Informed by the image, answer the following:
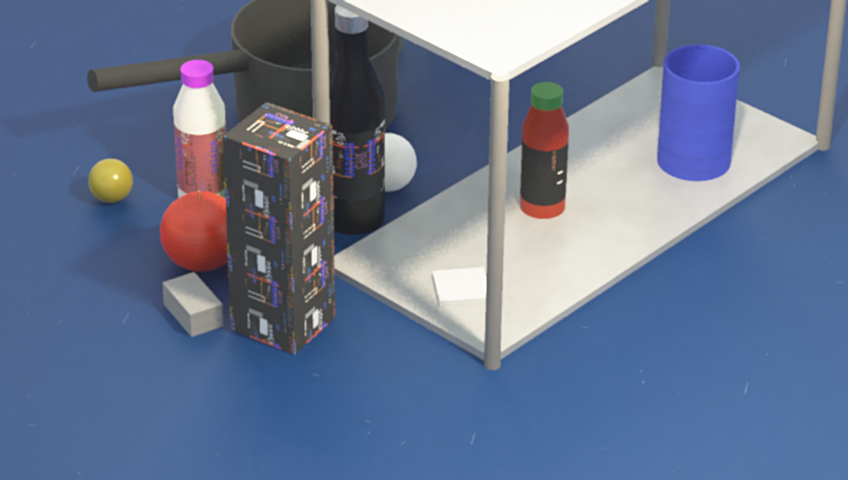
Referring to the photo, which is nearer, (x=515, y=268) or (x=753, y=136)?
(x=515, y=268)

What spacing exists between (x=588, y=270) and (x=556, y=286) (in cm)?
4.0

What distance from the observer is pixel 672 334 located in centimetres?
235.8

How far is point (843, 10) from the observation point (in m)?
2.519

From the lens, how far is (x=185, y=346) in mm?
2338

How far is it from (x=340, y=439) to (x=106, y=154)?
1.666 ft

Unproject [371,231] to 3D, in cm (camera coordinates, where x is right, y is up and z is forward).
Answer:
(-5.0, 0.8, 248.8)

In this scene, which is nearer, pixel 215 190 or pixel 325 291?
pixel 325 291

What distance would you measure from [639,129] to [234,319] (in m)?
0.511

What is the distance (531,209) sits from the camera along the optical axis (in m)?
2.490

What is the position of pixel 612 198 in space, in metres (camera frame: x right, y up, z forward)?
(0.183, 0.040, 2.523)

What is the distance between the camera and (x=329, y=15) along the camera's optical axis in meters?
2.701

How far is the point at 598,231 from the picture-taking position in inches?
97.50

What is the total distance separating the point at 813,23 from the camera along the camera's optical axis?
2817 mm

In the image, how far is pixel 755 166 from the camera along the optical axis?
8.434 ft

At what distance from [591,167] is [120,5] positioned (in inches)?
23.44

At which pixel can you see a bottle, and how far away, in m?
(356, 130), 2.415 m

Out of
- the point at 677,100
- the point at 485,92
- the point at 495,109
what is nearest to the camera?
the point at 495,109
